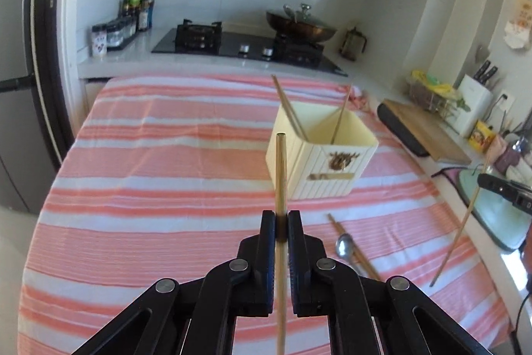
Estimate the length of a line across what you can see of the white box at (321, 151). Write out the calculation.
True size ≈ 18.1 cm
Endpoints: (316, 198), (327, 105)
Size in pixels = √((327 - 316)² + (198 - 105)²) = 94 px
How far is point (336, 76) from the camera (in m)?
0.872
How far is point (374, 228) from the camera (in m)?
0.403
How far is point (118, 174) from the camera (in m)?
0.344
